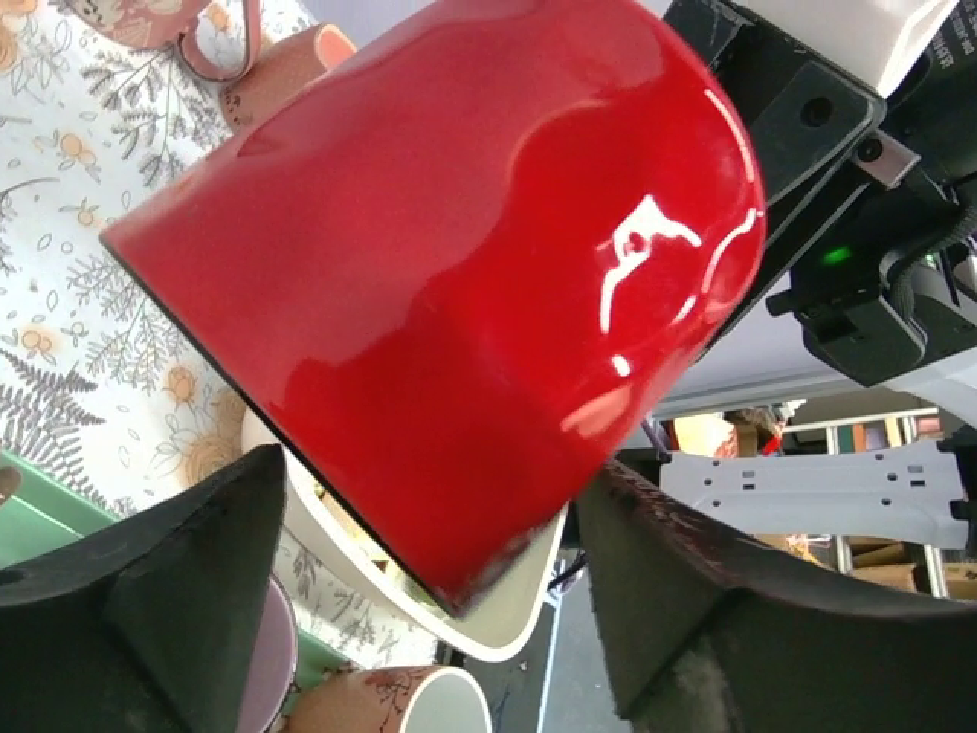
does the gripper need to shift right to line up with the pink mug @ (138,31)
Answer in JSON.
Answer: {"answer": false}
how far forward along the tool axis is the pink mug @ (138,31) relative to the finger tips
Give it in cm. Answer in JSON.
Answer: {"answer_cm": 33.3}
